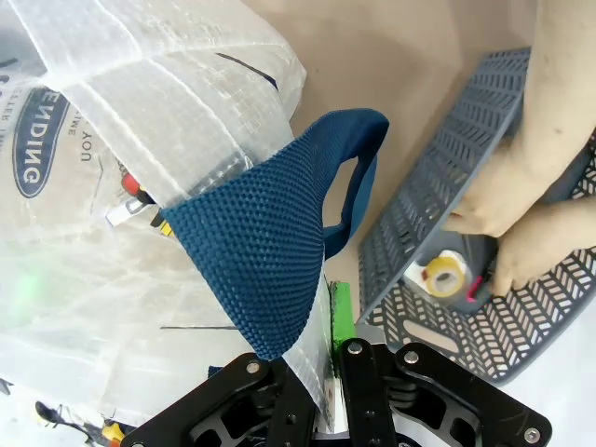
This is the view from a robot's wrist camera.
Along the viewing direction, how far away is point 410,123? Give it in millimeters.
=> 326 mm.
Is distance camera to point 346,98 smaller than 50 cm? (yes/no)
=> Yes.
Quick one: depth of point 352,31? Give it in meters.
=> 0.286 m.
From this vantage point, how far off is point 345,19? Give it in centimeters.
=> 28.1 cm.
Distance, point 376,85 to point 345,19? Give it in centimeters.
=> 7.4 cm.
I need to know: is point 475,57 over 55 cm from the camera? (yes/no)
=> No.
